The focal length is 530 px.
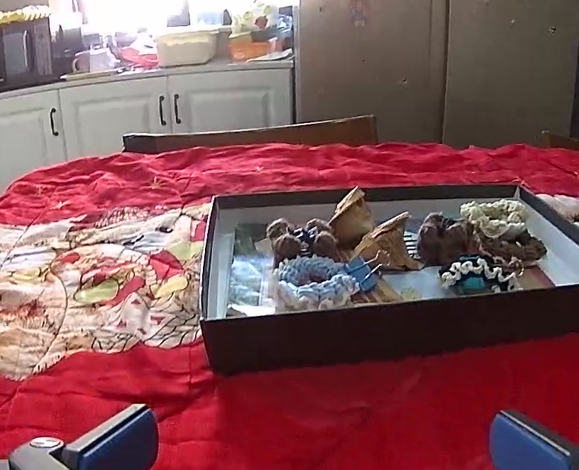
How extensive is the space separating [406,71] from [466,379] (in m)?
1.370

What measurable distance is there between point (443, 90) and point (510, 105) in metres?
0.231

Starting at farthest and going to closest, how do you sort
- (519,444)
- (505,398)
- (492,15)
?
1. (492,15)
2. (505,398)
3. (519,444)

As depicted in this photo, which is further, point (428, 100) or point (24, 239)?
point (428, 100)

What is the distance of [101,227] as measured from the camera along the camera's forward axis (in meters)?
0.544

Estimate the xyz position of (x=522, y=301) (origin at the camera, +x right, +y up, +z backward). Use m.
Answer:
(0.153, -0.042, -0.321)

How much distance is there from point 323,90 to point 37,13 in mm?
1221

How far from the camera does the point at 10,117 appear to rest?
189.6 centimetres

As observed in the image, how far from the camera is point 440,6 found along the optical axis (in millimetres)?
1436

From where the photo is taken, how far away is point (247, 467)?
0.811 ft

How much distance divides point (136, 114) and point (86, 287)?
63.56 inches

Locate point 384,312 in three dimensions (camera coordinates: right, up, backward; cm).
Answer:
(5.7, -4.7, -31.3)

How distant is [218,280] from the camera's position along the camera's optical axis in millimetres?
413

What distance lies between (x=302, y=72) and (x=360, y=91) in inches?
7.13

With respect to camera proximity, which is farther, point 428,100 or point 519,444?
point 428,100

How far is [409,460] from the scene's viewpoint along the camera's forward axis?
0.247 metres

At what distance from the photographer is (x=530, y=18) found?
56.69 inches

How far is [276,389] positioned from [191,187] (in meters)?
0.383

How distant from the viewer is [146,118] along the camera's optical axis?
191.8 centimetres

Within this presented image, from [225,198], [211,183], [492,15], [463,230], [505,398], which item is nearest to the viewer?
[505,398]

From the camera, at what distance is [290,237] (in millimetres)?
416

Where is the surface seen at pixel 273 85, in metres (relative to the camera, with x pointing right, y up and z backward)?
(-0.062, 0.549, -1.886)

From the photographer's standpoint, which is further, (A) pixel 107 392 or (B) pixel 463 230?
(B) pixel 463 230
